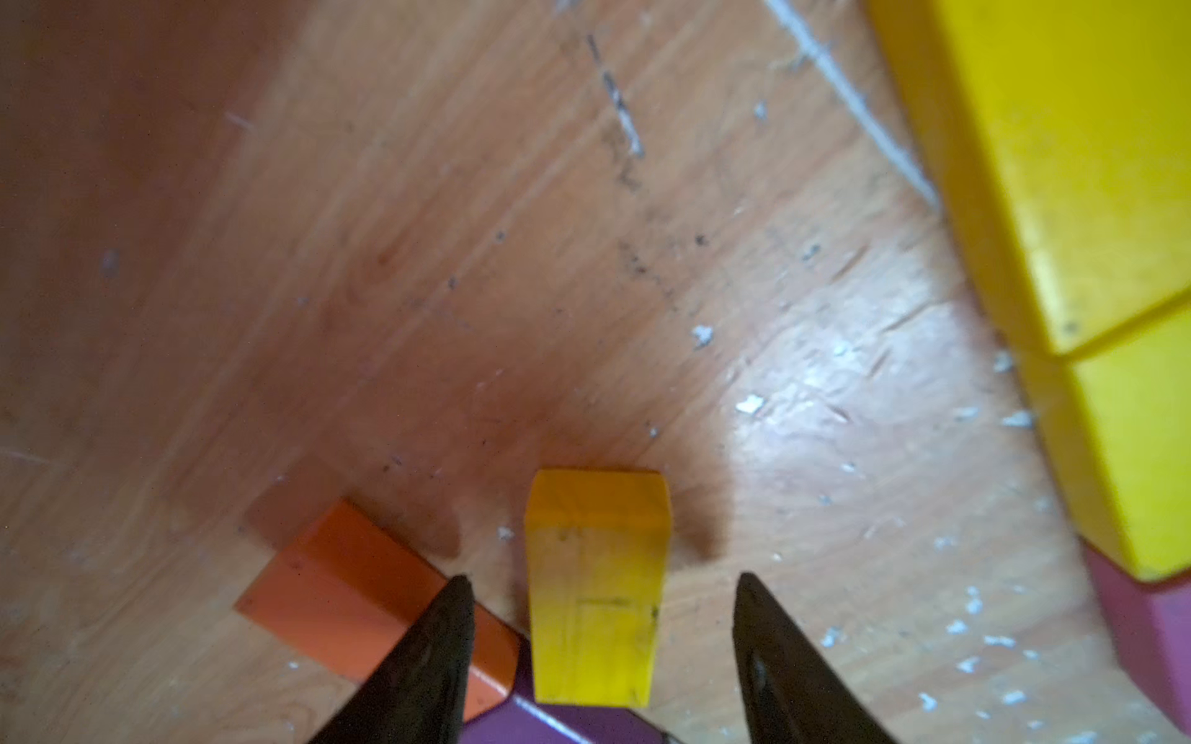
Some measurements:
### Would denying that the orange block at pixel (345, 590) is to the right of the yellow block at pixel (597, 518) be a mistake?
no

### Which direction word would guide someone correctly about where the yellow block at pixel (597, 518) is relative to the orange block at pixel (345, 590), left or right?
right

